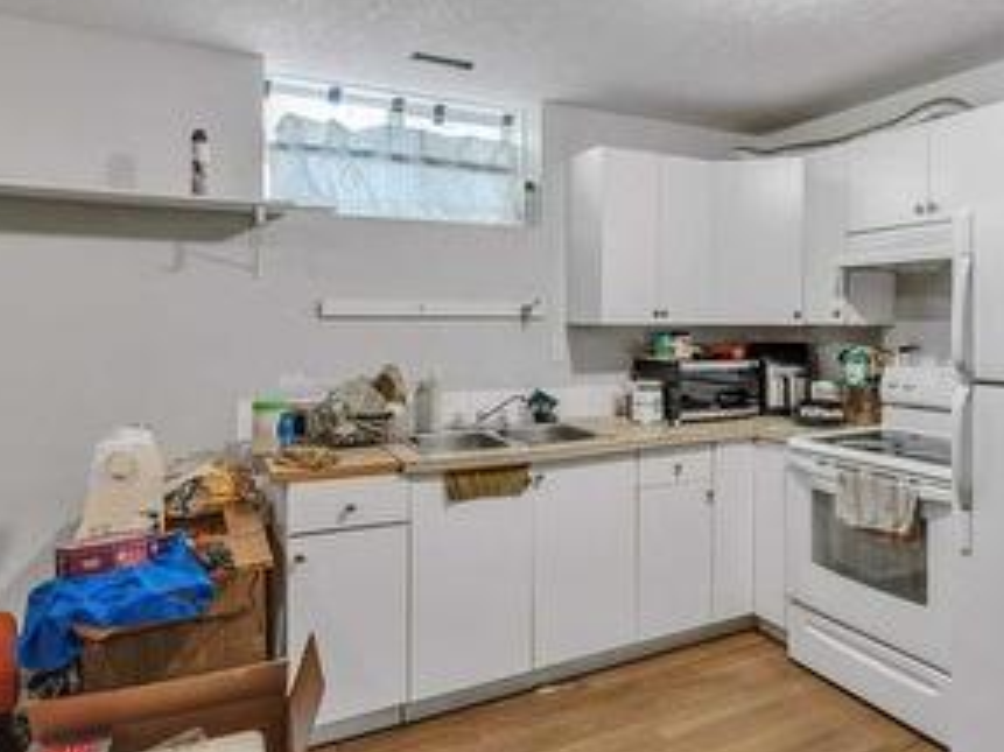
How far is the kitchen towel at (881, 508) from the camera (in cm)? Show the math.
Edge pixels: (833, 503), (920, 503)
Actual size ≈ 29.2 cm
Apparent size = 920 - 833 = 87 px
Focal length ≈ 680 px
Depth = focal length × actual size / apparent size = 680 × 29.2 / 87 = 228.2 cm
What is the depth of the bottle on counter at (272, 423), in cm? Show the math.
Edge pixels: (271, 398), (271, 452)
Actual size ≈ 20.0 cm
Apparent size = 452 - 398 = 54 px
Depth = focal length × actual size / apparent size = 680 × 20.0 / 54 = 251.9 cm
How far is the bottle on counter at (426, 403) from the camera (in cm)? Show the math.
Edge pixels: (426, 374), (424, 433)
Actual size ≈ 25.0 cm
Apparent size = √((426 - 424)² + (433 - 374)²) = 59 px
Depth = focal length × actual size / apparent size = 680 × 25.0 / 59 = 288.1 cm
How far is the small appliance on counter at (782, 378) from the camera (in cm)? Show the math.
Edge pixels: (782, 341), (782, 415)
Actual size ≈ 35.9 cm
Apparent size = 415 - 341 = 74 px
Depth = focal length × actual size / apparent size = 680 × 35.9 / 74 = 329.9 cm
